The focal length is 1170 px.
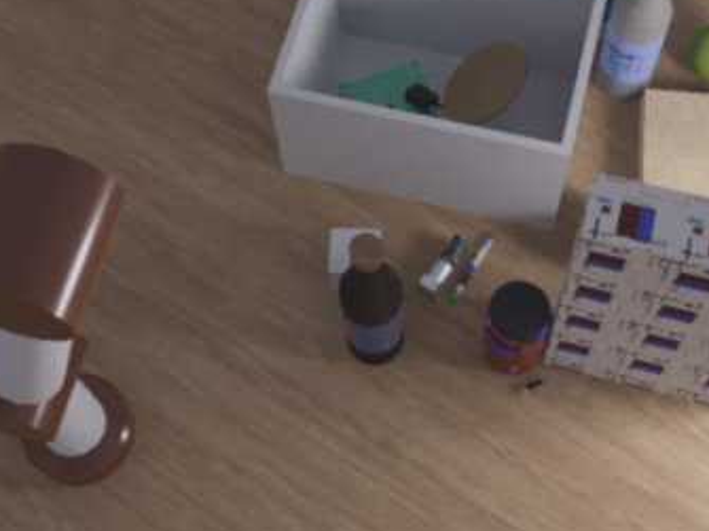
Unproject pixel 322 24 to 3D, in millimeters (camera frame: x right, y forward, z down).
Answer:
(-34, 1267, -263)

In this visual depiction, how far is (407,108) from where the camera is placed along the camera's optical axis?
50.50 inches

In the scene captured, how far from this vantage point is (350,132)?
1.173 metres

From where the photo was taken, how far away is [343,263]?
3.930ft

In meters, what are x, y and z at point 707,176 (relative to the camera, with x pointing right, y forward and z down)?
(0.373, 1.233, -0.094)

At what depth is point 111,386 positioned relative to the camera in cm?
117.7

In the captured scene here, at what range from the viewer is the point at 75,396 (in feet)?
3.471

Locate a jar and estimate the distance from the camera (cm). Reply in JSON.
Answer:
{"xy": [515, 326], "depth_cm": 109.2}

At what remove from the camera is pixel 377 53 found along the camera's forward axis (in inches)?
53.14

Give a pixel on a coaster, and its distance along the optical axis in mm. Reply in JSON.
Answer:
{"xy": [485, 83], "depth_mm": 1237}

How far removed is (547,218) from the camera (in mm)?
1231

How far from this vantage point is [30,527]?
1.159 m
